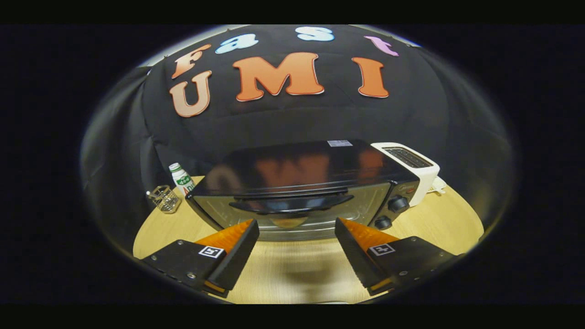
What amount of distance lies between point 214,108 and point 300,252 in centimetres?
78.6

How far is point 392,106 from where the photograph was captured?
569 millimetres

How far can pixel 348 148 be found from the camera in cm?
33.5

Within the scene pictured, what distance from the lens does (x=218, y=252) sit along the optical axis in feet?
0.235

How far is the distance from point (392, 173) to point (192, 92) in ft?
3.093

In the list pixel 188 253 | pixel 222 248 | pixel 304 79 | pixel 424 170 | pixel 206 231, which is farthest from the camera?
pixel 304 79

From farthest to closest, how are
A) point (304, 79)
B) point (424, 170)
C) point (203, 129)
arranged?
1. point (203, 129)
2. point (304, 79)
3. point (424, 170)

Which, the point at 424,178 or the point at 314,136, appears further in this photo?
the point at 314,136

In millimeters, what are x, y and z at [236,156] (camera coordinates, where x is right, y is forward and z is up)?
(-151, 356, 40)

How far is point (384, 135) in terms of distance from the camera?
667mm

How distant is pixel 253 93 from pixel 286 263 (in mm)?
726

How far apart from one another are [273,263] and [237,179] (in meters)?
0.205

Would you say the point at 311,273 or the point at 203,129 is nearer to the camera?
the point at 311,273

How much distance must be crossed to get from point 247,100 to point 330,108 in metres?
0.389

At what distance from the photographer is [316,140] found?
706mm

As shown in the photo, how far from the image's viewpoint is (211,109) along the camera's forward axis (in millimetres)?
620

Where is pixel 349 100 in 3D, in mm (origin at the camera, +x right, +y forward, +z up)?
(243, 584, 367)

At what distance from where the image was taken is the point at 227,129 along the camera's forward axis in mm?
685

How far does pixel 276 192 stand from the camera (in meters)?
0.198

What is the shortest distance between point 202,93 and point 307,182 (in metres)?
0.784

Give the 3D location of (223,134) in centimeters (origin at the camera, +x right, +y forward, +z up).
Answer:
(-38.6, 70.1, 21.8)

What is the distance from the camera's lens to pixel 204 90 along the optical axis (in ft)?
1.806

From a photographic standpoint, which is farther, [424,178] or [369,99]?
[369,99]
